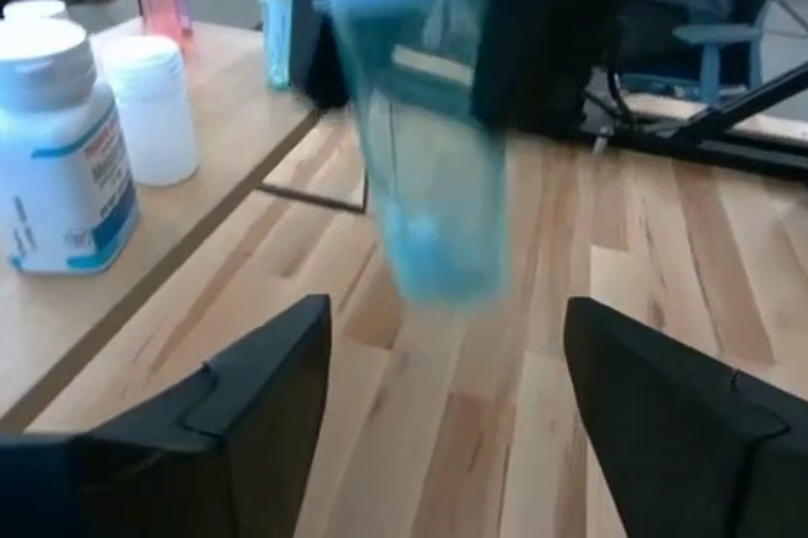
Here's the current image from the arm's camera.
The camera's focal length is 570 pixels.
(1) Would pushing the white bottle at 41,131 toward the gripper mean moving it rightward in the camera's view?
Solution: Yes.
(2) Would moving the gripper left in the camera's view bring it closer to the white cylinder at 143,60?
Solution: Yes.
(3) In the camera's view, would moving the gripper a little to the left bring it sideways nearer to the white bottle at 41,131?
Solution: Yes.
